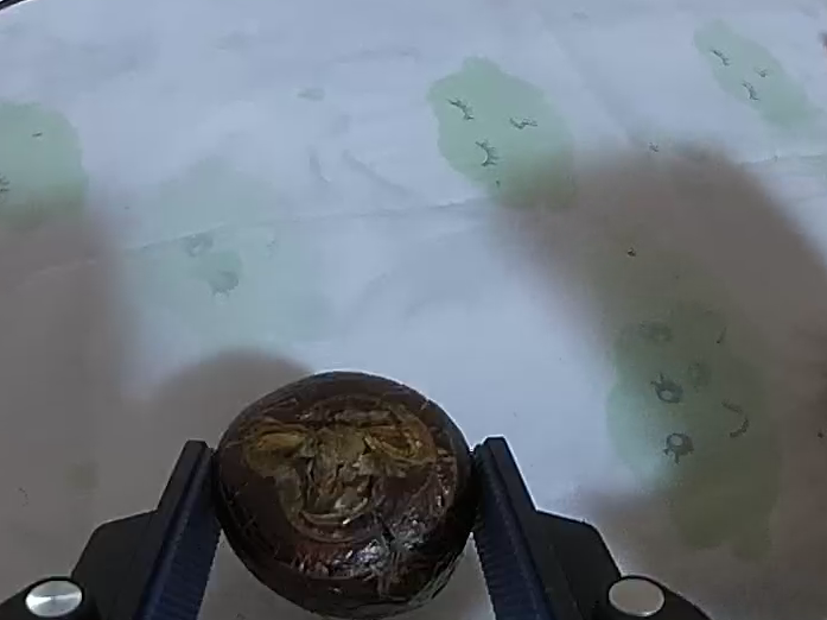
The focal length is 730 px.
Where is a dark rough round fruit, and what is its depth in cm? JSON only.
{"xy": [342, 476], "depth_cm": 10.3}
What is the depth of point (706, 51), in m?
0.261
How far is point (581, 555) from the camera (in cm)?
8.4
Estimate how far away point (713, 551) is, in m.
0.136
